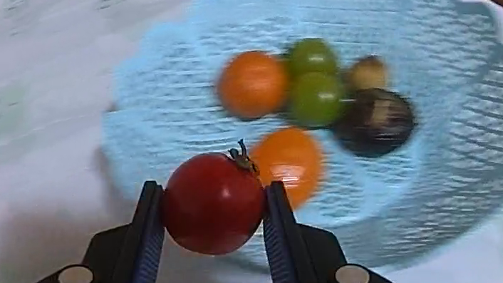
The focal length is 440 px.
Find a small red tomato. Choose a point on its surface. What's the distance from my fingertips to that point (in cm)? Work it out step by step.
Where the fingertips would meet: pixel (212, 206), depth ≈ 12.9 cm
Small red tomato: pixel (212, 199), depth ≈ 11.2 cm
Forward = object depth − fingertip depth = 11.2 − 12.9 = -1.7 cm
Right of the fingertips ≈ 0.0 cm
Down from the fingertips ≈ -0.7 cm
Distance = √(forward² + right² + down²) = √((-1.7)² + 0.0² + (-0.7)²) = 1.8 cm
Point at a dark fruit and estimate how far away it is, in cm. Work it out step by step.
Location: (378, 118)
Edges: (359, 155), (394, 92)
Apparent size = √((394 − 359)² + (155 − 92)²) = 72 px
Actual size ≈ 3.6 cm
Distance from the camera = focal length × actual size ÷ apparent size = 440 × 3.6 ÷ 72 = 22.0 cm
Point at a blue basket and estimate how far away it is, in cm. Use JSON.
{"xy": [469, 86], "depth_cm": 20.9}
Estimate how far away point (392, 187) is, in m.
0.200
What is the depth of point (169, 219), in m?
0.116
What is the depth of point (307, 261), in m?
0.086
